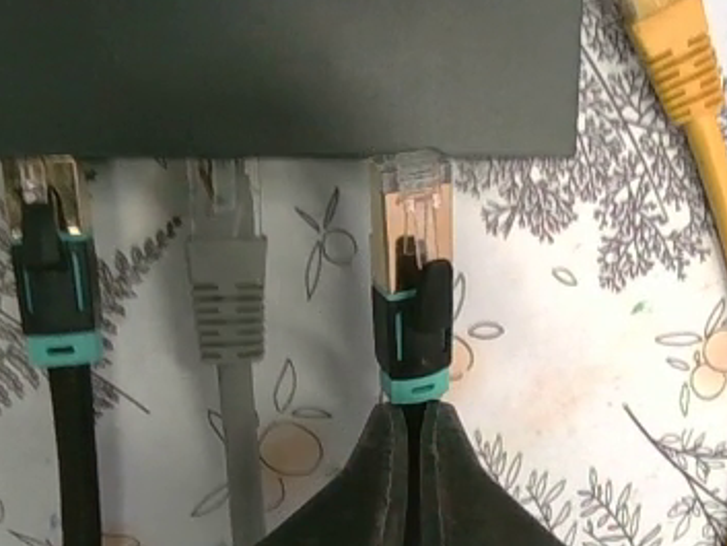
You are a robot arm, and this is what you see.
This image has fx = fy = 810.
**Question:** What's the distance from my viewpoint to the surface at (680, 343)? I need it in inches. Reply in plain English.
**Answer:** I'd say 6.6in.

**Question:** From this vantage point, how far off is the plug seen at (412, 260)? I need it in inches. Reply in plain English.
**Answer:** Approximately 5.3in.

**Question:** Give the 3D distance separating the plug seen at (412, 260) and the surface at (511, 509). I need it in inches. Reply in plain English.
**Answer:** roughly 2.1in

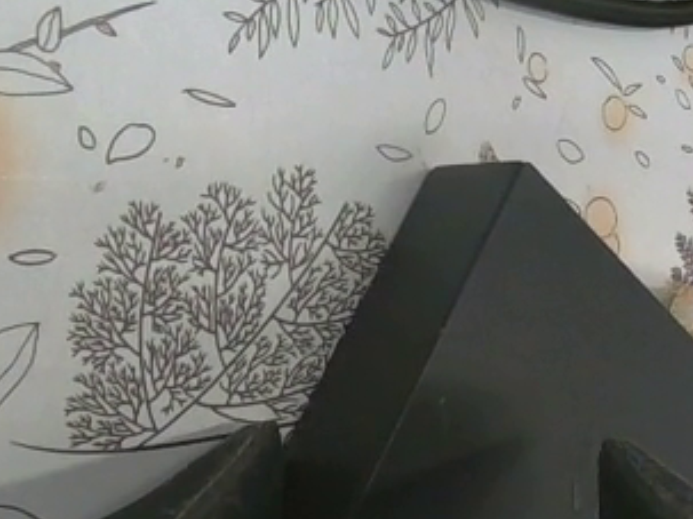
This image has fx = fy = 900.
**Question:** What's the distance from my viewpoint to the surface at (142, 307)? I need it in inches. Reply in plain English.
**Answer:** I'd say 5.6in.

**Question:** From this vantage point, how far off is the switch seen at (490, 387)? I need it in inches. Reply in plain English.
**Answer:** Approximately 5.8in.

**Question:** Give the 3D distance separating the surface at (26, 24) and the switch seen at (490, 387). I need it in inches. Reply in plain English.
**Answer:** roughly 3.4in

